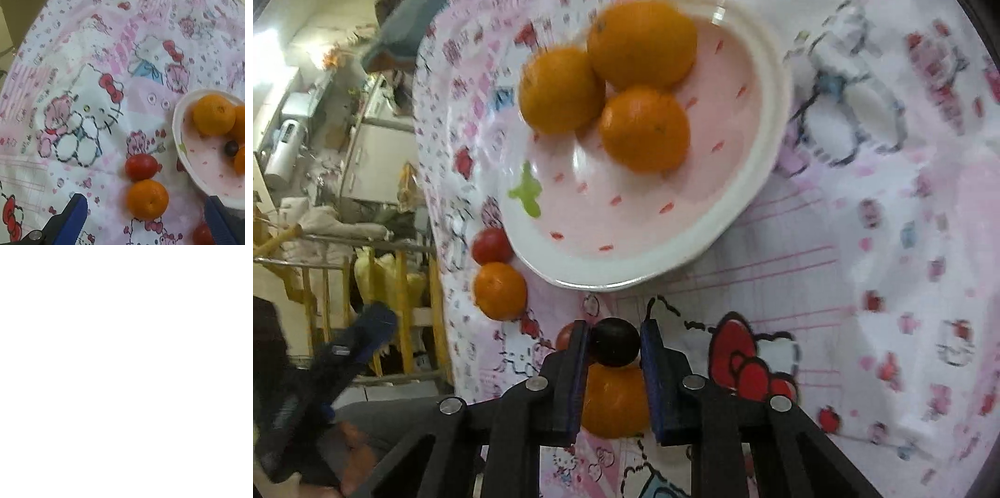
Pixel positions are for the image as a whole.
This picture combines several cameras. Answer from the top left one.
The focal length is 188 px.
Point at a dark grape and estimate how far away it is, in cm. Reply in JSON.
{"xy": [231, 148], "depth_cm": 25.8}
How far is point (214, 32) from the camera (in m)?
0.37
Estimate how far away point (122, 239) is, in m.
0.18
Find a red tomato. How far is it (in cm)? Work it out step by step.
Position in the image: (142, 166)
Opposite edges: (125, 170), (157, 163)
Size in pixels = √((157 − 125)² + (170 − 163)²) = 33 px
Real size ≈ 3.8 cm
Depth = focal length × real size / size in pixels = 188 × 3.8 / 33 = 21.6 cm
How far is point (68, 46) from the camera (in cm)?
25.2
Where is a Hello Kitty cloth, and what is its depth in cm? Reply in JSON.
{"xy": [83, 124], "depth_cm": 21.0}
